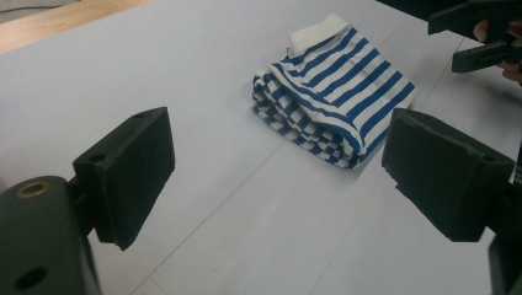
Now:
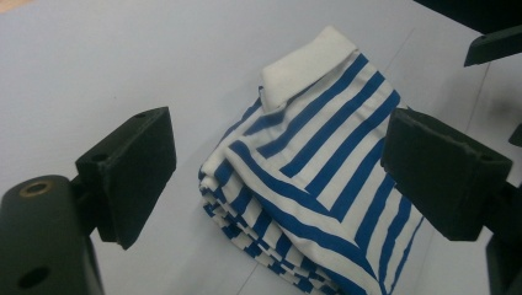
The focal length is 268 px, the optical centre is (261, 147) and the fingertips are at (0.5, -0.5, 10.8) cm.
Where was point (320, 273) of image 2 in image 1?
[326, 135]
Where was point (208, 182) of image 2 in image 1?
[260, 81]
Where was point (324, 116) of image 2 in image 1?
[329, 62]
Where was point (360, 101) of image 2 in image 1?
[352, 54]
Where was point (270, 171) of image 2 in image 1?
[295, 82]
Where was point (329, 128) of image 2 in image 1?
[332, 68]
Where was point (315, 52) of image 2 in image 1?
[323, 25]
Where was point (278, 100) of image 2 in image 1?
[299, 49]
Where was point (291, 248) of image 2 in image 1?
[309, 123]
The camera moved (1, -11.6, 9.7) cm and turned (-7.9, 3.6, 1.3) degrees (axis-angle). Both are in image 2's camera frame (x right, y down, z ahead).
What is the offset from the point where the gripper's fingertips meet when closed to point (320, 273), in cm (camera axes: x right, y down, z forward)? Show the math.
Same point in image 1: (326, 135)
Lens distortion: small
Without the rotation = (326, 135) rotated by (7.9, -3.6, -1.3) degrees = (309, 97)
Parallax in y = 97 - 273 = -176 px
Pixels from centre = 97 - 147 = -50 px
Depth = (focal length * move down - pixels from centre * move ahead) / parallax = (268 * (-11.6) - (-50) * 9.7) / (-176) = (-3108.8 - (-485)) / (-176) = -2623.8 / (-176) = 14.9 cm
Right of the camera = (x - centre x) * depth / focal length = (320 - 261) * 14.9 / 268 = 3.3 cm
Down from the camera = (y - centre y) * depth / focal length = (273 - 147) * 14.9 / 268 = 7.0 cm
From the fingertips = (right, down, depth) - fingertips = (3.3, 7.0, 14.9) - (0.5, -0.5, 10.8) = (2.8, 7.5, 4.1) cm
Between the fingers? no
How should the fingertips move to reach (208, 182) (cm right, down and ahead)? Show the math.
Same point in image 1: (260, 81)
Lens distortion: small
Without the rotation = (260, 81) rotated by (7.9, -3.6, -1.3) degrees = (241, 40)
Parallax in y = 40 - 182 = -142 px
Pixels from centre = 40 - 147 = -107 px
Depth = (focal length * move down - pixels from centre * move ahead) / parallax = (268 * (-11.6) - (-107) * 9.7) / (-142) = (-3108.8 - (-1037.9)) / (-142) = -2070.9 / (-142) = 14.6 cm
Right of the camera = (x - centre x) * depth / focal length = (208 - 261) * 14.6 / 268 = -2.9 cm
Down from the camera = (y - centre y) * depth / focal length = (182 - 147) * 14.6 / 268 = 1.9 cm
From the fingertips = (right, down, depth) - fingertips = (-2.9, 1.9, 14.6) - (0.5, -0.5, 10.8) = (-3.4, 2.4, 3.8) cm
Between the fingers? no
